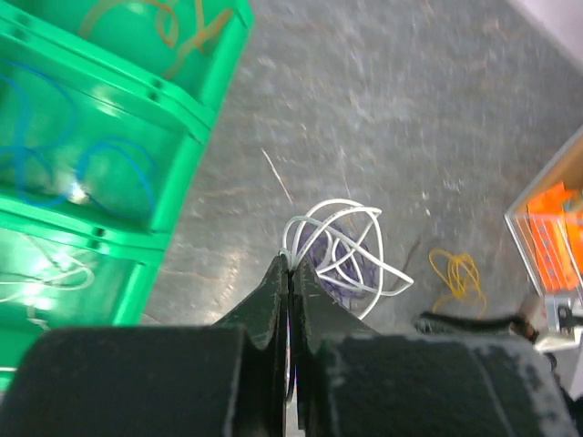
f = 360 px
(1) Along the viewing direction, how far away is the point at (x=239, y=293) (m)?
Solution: 0.397 m, roughly.
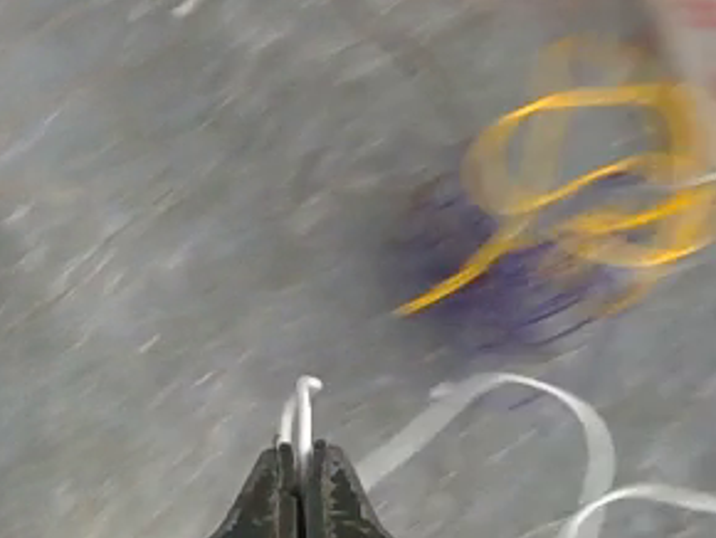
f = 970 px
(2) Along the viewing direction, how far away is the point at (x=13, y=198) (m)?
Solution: 0.363 m, roughly.
